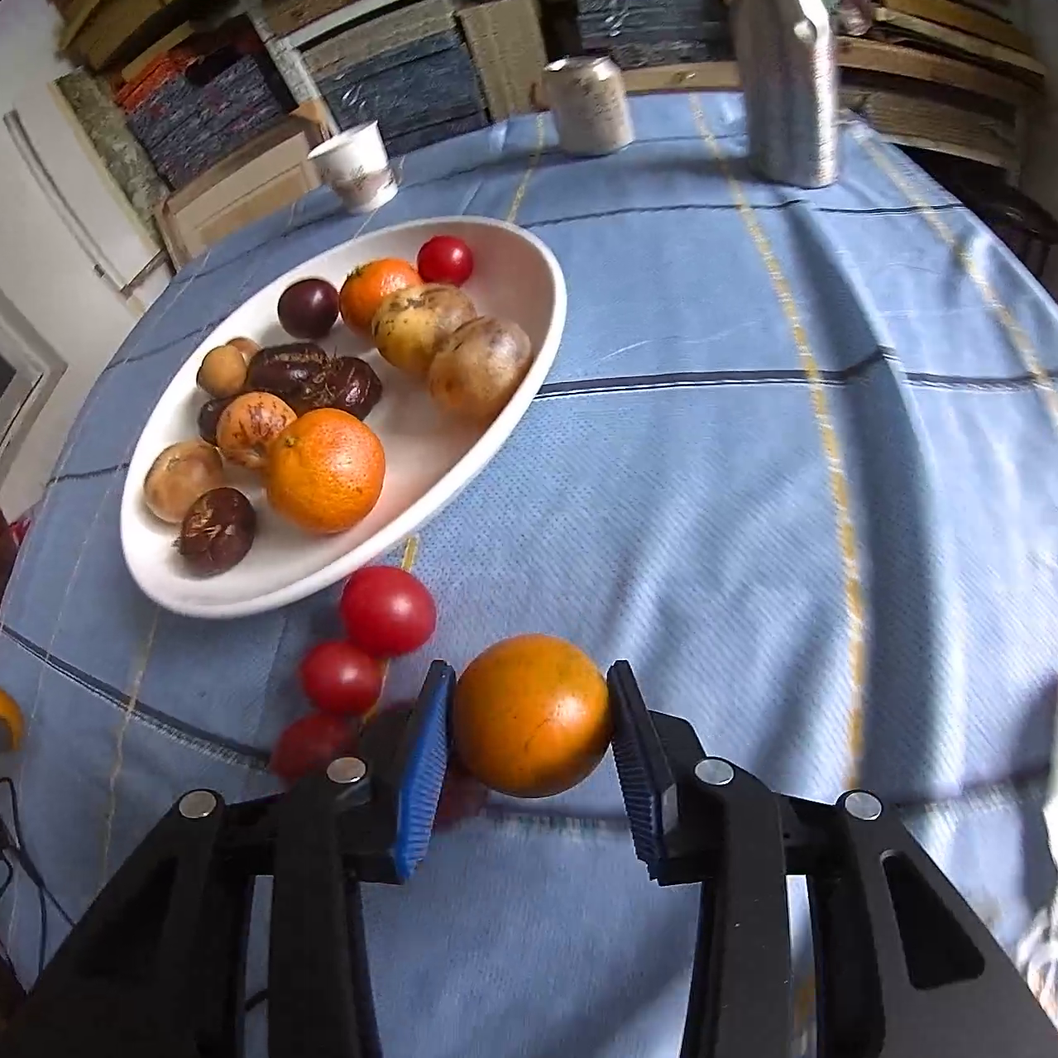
- Does the small orange fruit near x=371, y=283 have to move farther from or closer to the camera to get to the large orange fruit near x=531, y=724?
- Closer.
- Given the small orange fruit near x=371, y=283, is the large orange fruit near x=531, y=724 down or up from it in the picture?
- Down.
- On the image's horizontal axis, does the large orange fruit near x=531, y=724 fall left or right of the small orange fruit near x=371, y=283?
- Right.
